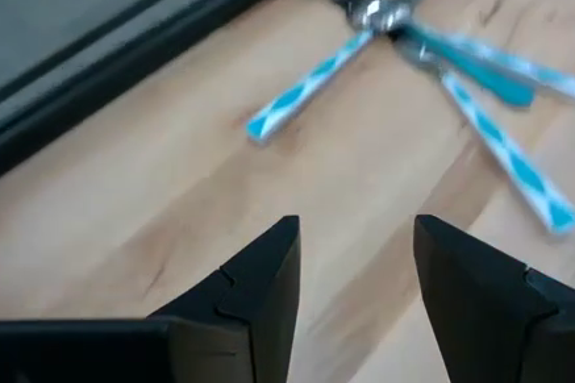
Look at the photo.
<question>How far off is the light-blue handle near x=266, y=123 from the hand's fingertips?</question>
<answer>154 mm.</answer>
